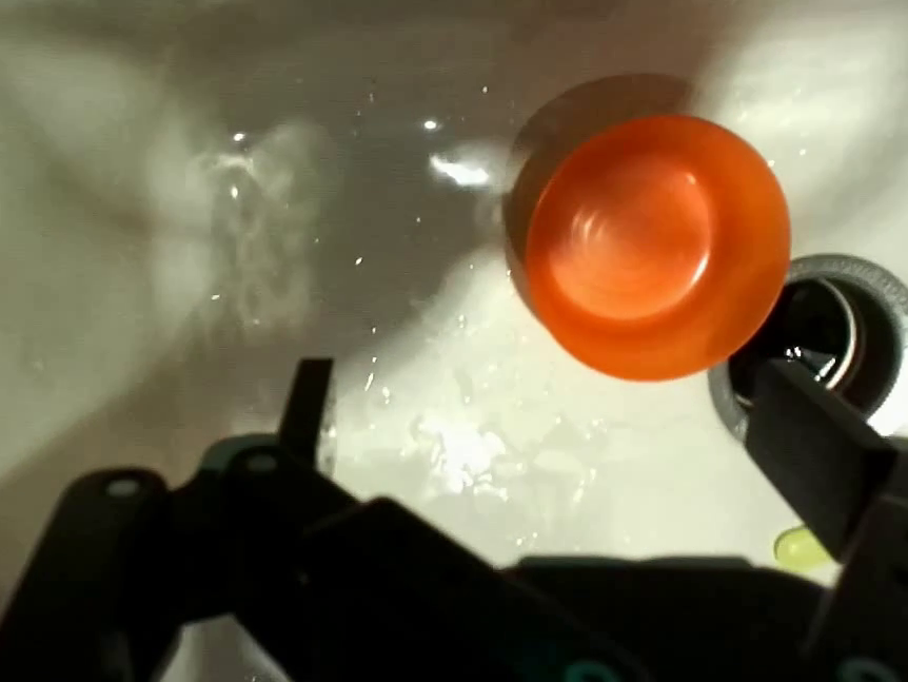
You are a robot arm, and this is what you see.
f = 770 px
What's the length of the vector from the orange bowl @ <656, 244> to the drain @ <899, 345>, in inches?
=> It's about 5.2 inches.
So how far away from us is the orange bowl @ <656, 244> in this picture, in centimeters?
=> That's 38.1 centimeters.
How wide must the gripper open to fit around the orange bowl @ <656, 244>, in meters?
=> I'd say 0.119 meters.
